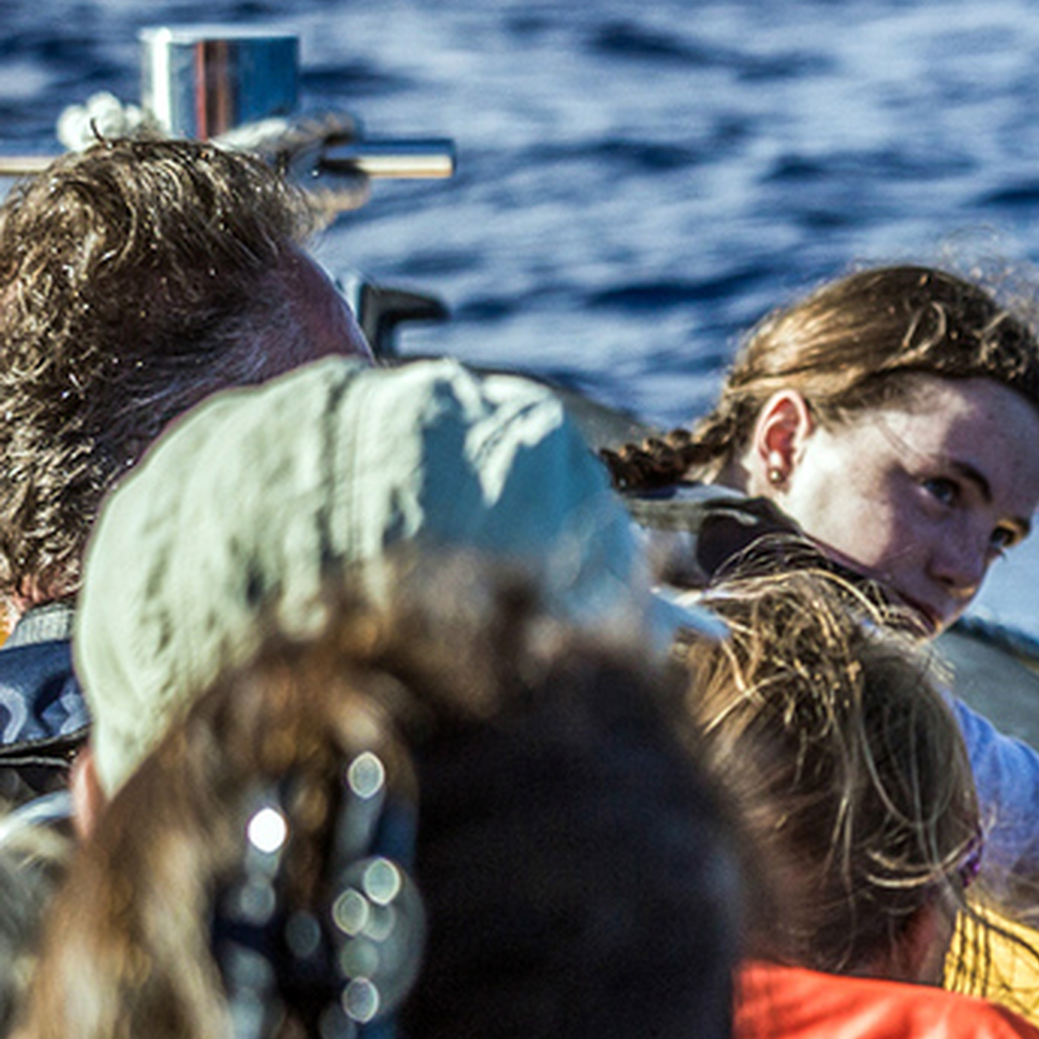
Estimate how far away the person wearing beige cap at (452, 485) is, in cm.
241.6
